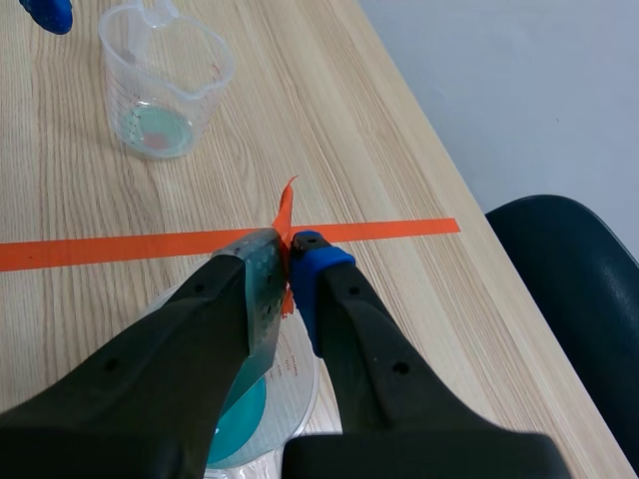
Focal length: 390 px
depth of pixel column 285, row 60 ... 49.4 centimetres
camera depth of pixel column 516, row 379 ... 38.6 centimetres
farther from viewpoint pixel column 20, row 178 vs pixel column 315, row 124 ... pixel column 315, row 124
